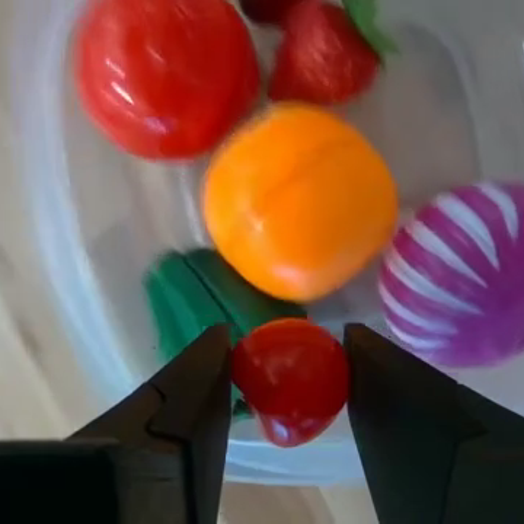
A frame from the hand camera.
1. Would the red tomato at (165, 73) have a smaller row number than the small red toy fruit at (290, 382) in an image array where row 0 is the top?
yes
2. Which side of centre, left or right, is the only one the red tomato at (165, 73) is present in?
left
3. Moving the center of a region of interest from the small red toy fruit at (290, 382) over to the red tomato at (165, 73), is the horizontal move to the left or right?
left
